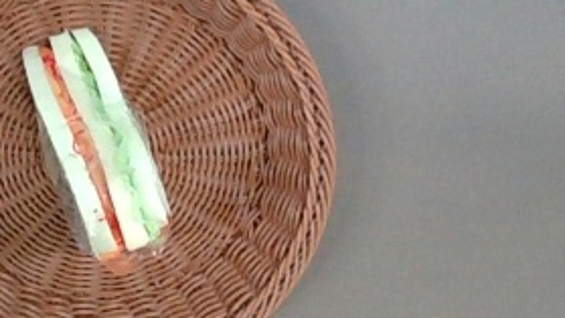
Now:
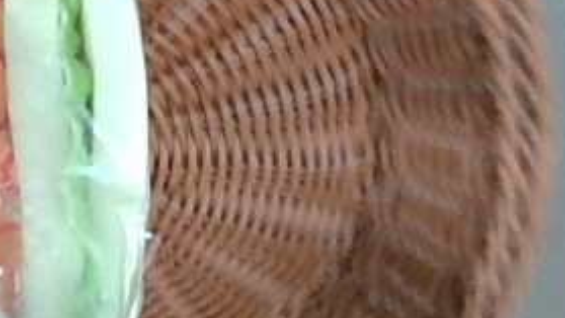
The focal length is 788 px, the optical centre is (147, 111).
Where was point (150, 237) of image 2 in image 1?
[165, 181]
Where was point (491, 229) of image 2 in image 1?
[305, 107]
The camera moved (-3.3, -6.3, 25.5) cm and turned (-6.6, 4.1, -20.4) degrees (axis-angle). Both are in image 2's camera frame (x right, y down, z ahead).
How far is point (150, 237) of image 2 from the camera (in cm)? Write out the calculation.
Same point in image 1: (165, 181)
Lens distortion: small
Without the rotation = (165, 181) rotated by (6.6, -4.1, 20.4) degrees = (100, 84)
Shift in y = 84 − 237 = -153 px
Pixels from centre = 84 − 111 = -27 px
Depth = (focal length × move down − pixels from centre × move ahead) / shift = (788 × (-6.3) − (-27) × 25.5) / (-153) = (-4964.4 − (-688.5)) / (-153) = -4275.9 / (-153) = 27.9 cm
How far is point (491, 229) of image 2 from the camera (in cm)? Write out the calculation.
Same point in image 1: (305, 107)
Lens distortion: small
Without the rotation = (305, 107) rotated by (6.6, -4.1, 20.4) degrees = (256, 63)
Shift in x = 256 − 491 = -235 px
Pixels from centre = 256 − 147 = 109 px
Depth = (focal length × move right − pixels from centre × move ahead) / shift = (788 × (-3.3) − 109 × 25.5) / (-235) = (-2600.4 − 2779.5) / (-235) = -5379.9 / (-235) = 22.9 cm
